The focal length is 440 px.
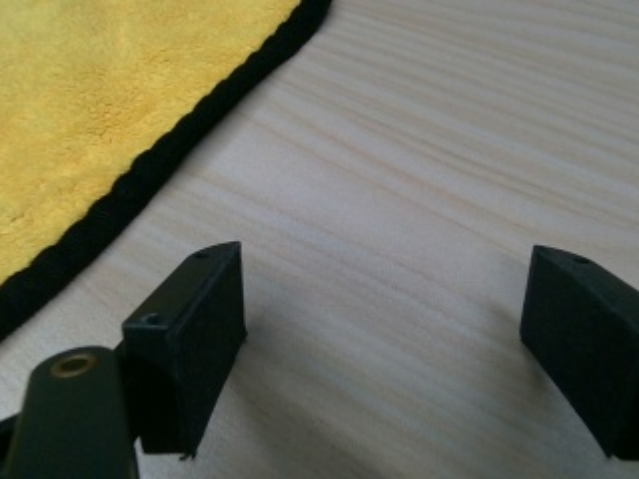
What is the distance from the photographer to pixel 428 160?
13.3 centimetres

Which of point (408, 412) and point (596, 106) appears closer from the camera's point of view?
point (408, 412)

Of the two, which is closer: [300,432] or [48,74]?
[300,432]

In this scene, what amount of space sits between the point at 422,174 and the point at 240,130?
2.36 inches

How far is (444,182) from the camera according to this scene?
128mm

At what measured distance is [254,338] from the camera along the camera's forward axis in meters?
0.11

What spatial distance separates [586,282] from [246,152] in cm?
10.1

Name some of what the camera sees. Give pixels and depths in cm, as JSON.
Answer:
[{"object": "cloth", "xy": [40, 120], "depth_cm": 14.1}]

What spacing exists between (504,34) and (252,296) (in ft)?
0.45

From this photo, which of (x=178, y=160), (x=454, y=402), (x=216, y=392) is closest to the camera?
(x=216, y=392)

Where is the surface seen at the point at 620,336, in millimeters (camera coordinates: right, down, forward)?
(45, 14, 62)

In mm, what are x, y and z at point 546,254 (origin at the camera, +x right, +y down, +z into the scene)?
(44, 3, 82)

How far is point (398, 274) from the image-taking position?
0.11 metres

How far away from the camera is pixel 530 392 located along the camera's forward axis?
9.8 cm

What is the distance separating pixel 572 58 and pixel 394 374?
0.439 ft

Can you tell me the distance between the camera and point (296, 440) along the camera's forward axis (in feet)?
0.31

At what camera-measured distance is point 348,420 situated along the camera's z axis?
3.82 inches

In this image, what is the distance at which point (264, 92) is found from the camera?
15.1cm
